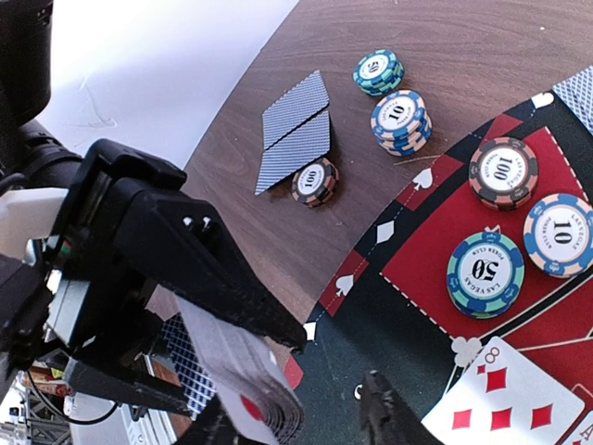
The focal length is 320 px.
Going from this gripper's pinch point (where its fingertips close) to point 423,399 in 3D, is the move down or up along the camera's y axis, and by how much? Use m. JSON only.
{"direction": "down", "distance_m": 0.039}

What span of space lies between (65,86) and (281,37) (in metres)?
0.340

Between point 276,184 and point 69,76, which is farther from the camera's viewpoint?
point 69,76

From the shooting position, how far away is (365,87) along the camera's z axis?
0.235m

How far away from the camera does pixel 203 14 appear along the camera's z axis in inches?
16.01

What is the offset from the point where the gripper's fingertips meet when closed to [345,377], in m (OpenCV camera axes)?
(0.025, 0.041, 0.080)

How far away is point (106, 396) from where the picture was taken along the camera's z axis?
0.313 feet

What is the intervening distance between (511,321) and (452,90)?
158 mm

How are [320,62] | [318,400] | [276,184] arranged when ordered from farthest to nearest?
[320,62], [276,184], [318,400]

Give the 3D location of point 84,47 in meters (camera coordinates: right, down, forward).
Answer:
(-0.320, -0.254, 0.340)

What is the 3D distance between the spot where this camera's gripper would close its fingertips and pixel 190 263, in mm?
54

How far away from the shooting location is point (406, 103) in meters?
0.192

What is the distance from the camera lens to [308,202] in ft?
0.784

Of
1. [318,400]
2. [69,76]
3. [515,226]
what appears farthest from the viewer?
[69,76]

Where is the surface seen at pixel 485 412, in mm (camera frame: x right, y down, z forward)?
(89, 92, 113)

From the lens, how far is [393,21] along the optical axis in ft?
0.858

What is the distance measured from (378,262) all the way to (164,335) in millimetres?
128

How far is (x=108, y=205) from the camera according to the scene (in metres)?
0.088

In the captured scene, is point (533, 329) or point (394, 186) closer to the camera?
point (533, 329)

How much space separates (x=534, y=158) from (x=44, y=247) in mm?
226

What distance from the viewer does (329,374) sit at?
0.181 metres

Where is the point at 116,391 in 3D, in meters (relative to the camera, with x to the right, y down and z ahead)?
(-0.073, 0.067, 0.096)

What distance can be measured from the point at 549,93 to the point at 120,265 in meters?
0.241

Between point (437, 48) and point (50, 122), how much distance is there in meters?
0.527

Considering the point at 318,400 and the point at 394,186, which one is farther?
the point at 394,186

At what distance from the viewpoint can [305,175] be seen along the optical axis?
0.817 ft

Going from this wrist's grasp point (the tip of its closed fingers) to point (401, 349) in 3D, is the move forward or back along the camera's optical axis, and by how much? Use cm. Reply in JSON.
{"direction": "forward", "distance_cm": 6.5}
